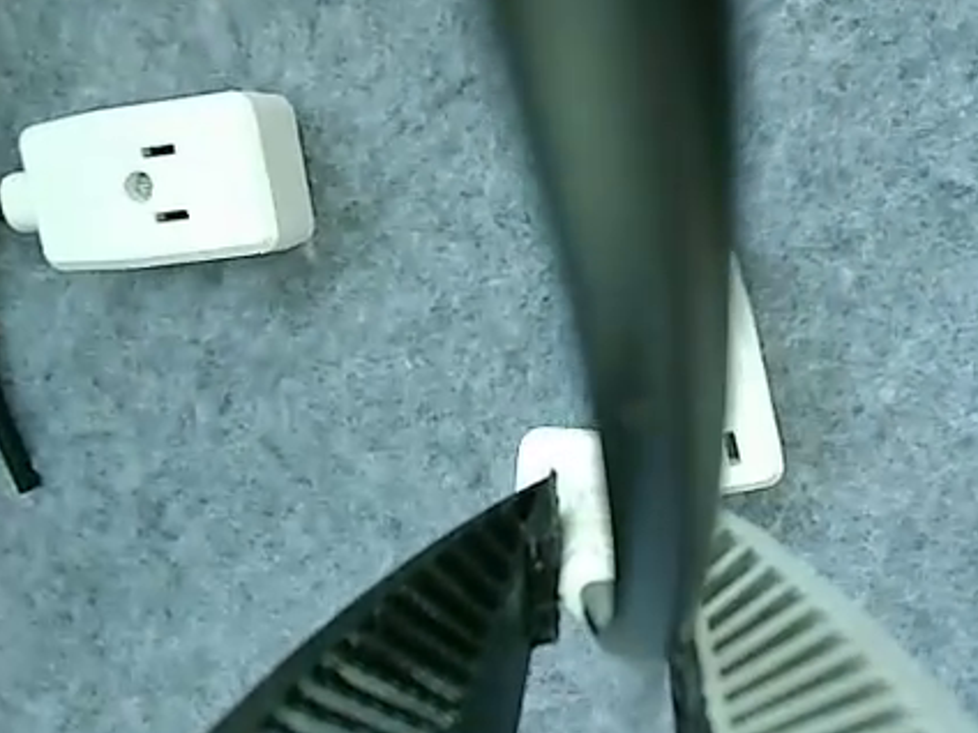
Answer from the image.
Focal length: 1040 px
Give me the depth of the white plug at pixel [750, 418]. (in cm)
Approx. 20.1 cm.
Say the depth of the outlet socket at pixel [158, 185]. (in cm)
Approx. 18.8 cm.
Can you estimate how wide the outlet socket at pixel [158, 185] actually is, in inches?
Approx. 1.1 in.
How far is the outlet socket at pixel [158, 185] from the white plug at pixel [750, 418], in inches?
Approx. 4.6 in.
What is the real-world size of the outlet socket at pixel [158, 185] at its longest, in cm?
Approx. 5.6 cm.
